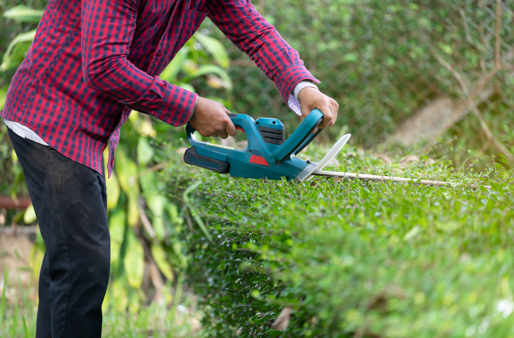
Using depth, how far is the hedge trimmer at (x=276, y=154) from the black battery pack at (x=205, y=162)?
0.21m.

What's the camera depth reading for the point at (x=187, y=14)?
1.35m.

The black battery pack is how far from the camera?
1.41m.

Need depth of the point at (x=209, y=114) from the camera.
1.30m.

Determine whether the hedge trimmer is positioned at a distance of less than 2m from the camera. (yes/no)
Yes.

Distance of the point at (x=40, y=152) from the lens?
1.26m.

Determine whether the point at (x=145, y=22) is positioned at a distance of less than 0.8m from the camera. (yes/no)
No.

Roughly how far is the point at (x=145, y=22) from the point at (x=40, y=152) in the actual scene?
0.38m.

